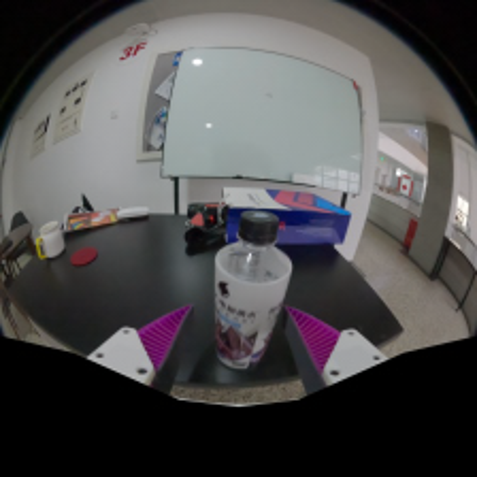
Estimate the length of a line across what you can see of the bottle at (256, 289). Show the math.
Actual size ≈ 5.6 cm
Edges: (216, 289), (284, 289)
Size in pixels = 284 - 216 = 68 px
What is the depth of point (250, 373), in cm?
18.9
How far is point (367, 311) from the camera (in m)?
0.285
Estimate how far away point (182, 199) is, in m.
1.390
